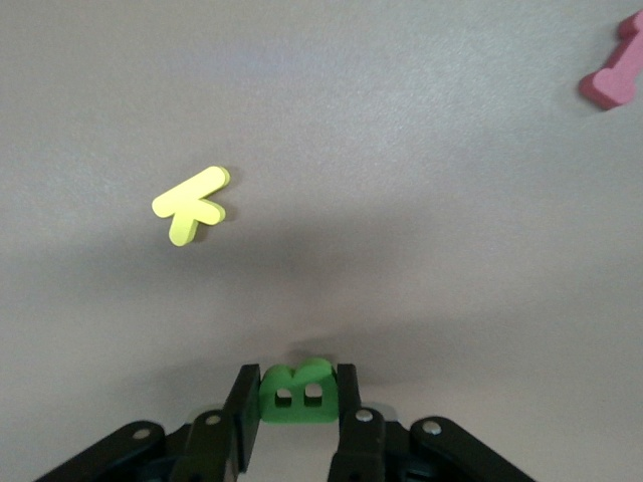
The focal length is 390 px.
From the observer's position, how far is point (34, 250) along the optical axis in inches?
6.73

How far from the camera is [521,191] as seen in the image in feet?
0.52

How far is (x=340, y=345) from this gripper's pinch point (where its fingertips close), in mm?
25

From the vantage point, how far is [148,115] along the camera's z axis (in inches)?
6.25

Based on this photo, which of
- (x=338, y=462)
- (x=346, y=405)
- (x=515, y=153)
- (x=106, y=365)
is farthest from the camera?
(x=106, y=365)

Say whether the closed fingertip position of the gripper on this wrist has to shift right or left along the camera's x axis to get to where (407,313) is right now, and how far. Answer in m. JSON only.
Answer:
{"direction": "right", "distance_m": 0.047}

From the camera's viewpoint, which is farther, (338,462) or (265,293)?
(265,293)

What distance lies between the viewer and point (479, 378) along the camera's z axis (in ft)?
0.57

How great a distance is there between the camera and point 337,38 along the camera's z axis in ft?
0.49

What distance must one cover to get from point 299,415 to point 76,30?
0.18 meters

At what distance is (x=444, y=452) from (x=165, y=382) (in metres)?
0.13

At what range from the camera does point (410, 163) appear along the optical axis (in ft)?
0.52

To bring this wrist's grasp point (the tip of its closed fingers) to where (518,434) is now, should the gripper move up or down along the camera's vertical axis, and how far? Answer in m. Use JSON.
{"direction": "down", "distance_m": 0.029}

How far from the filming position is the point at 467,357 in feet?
0.56

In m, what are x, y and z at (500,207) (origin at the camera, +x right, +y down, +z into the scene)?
(0.073, -0.015, 0.160)

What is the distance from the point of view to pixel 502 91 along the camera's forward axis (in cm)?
15.2

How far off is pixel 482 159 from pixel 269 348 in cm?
12.2

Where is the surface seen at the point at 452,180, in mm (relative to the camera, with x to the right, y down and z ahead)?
(53, -25, 159)

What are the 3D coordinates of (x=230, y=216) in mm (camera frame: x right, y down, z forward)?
(-39, -11, 165)

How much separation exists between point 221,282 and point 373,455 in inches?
4.01

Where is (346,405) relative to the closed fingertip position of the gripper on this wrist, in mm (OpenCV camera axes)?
(18, -7, -38)

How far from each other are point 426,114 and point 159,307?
14.1 centimetres

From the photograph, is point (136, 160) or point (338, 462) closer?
point (338, 462)

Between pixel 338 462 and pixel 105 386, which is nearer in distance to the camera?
pixel 338 462

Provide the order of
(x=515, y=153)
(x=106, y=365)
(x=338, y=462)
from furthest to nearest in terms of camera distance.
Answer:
(x=106, y=365), (x=515, y=153), (x=338, y=462)

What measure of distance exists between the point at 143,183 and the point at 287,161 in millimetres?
62

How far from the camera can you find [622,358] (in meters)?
0.17
